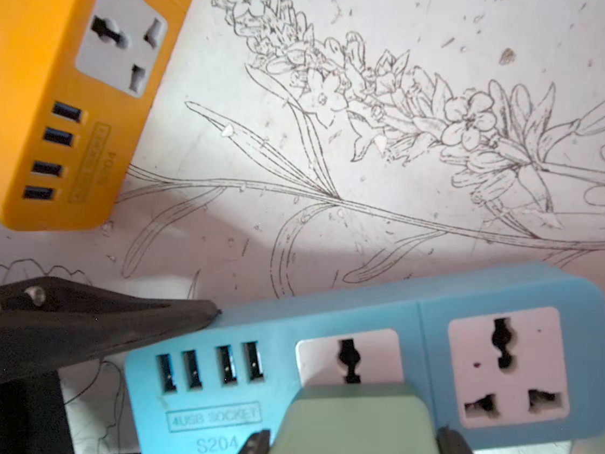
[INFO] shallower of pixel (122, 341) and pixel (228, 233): pixel (122, 341)
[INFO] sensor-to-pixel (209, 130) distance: 177 millimetres
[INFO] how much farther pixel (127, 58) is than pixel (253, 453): 80 millimetres
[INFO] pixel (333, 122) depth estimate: 159 millimetres
